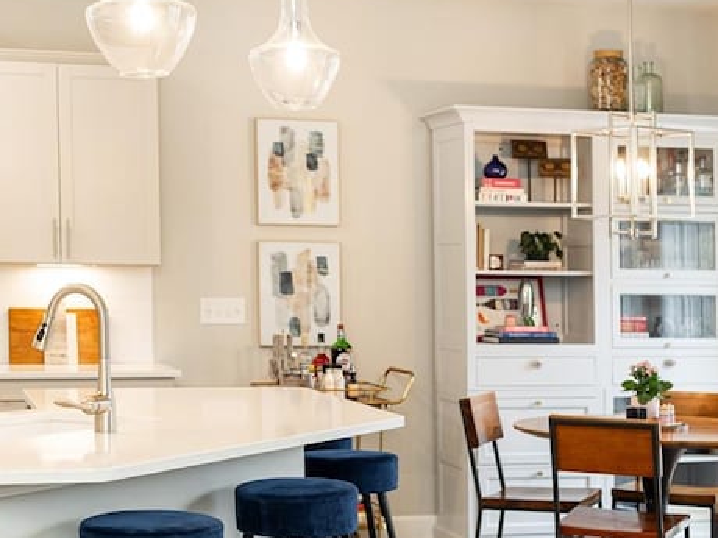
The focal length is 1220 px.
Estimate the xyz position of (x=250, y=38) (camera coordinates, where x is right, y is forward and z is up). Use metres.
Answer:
(-0.55, 6.17, 1.17)

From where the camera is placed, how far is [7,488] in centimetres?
288

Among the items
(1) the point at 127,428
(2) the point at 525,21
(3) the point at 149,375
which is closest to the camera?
(1) the point at 127,428

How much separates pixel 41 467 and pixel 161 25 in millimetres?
1385

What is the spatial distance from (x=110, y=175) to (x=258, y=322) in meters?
1.06

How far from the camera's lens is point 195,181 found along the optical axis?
19.9 feet

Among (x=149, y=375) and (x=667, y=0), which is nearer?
(x=149, y=375)

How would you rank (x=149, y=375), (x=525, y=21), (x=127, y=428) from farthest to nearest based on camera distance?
(x=525, y=21), (x=149, y=375), (x=127, y=428)

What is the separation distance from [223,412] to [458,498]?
96.7 inches

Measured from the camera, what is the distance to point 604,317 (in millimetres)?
6163

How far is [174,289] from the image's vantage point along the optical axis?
601cm

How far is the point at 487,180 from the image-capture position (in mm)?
6221

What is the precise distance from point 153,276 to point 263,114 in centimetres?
100

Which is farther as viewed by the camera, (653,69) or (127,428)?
(653,69)

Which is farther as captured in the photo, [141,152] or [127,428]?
[141,152]

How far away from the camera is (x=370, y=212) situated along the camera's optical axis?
6.31m

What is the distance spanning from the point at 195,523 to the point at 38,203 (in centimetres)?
298

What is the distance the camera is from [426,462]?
6.34m

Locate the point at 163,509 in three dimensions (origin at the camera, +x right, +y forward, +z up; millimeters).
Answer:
(-545, 3353, -669)

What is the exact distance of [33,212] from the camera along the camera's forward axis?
558cm

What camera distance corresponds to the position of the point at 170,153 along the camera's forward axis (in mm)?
6021

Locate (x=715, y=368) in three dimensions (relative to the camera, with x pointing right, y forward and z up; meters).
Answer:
(1.84, 6.34, -0.52)

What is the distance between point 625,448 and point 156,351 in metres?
2.55
